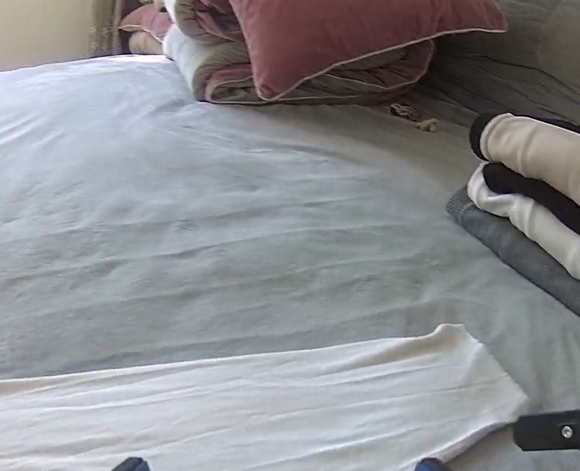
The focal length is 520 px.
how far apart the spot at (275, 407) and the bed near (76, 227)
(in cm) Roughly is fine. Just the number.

27

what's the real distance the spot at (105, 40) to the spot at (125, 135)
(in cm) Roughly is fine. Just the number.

167

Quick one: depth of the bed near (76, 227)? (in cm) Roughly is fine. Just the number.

44

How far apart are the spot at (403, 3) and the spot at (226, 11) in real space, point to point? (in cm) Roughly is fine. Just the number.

32

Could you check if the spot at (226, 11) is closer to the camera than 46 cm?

no

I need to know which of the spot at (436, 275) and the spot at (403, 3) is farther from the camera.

spot at (403, 3)

